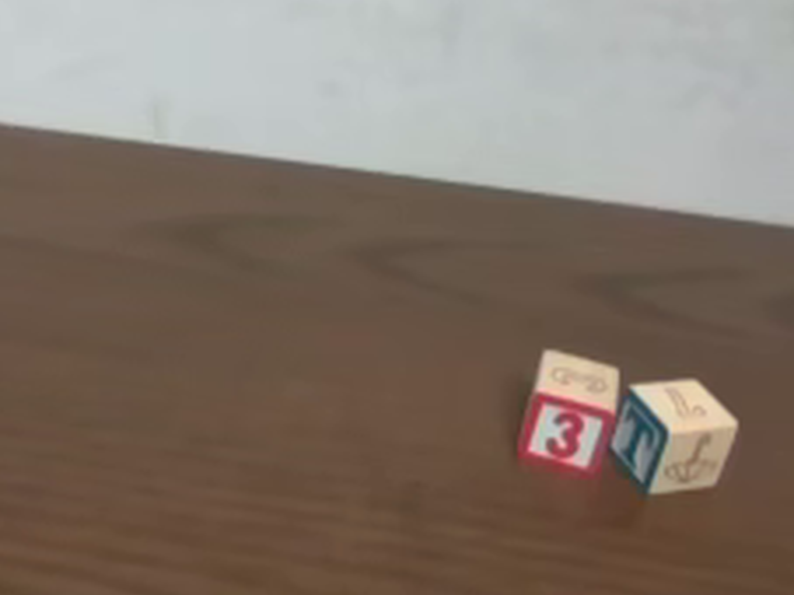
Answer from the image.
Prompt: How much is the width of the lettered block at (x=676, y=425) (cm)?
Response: ~4.0 cm

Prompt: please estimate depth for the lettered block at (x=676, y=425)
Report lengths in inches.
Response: ~15.5 in

